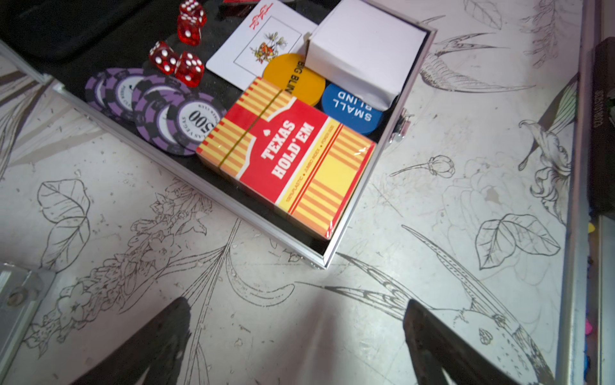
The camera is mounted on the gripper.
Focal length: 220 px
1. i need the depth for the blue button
158 mm
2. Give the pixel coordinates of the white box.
column 363, row 46
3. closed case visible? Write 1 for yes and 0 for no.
0
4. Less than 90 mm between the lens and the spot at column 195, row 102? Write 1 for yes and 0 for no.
0
